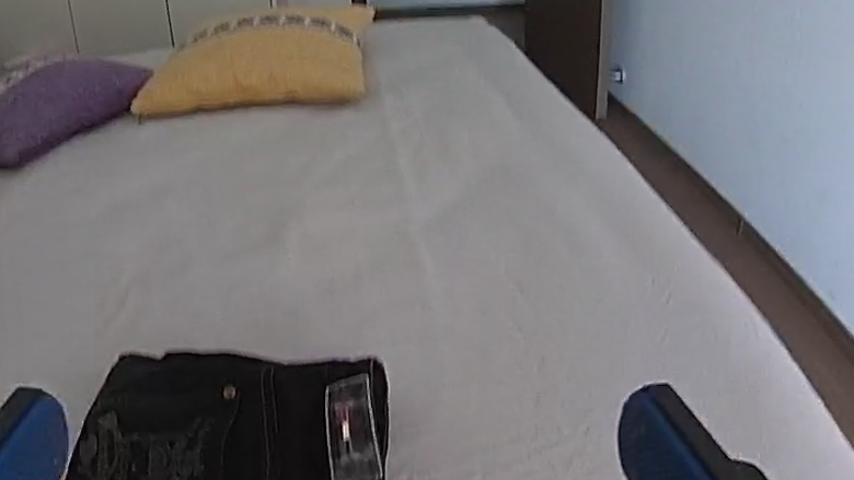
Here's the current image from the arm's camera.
Input: Moving the yellow pillow at (x=275, y=56) which way, right or left, would make it more off-centre in the picture?
Output: left
Input: To tow the purple pillow at (x=25, y=110) toward the nearer side edge of the picture, do you pull it left?
Output: yes
Input: Which half, bottom or top, does the purple pillow at (x=25, y=110) occupy after the frame is given a three-quarter turn clockwise?
Output: bottom
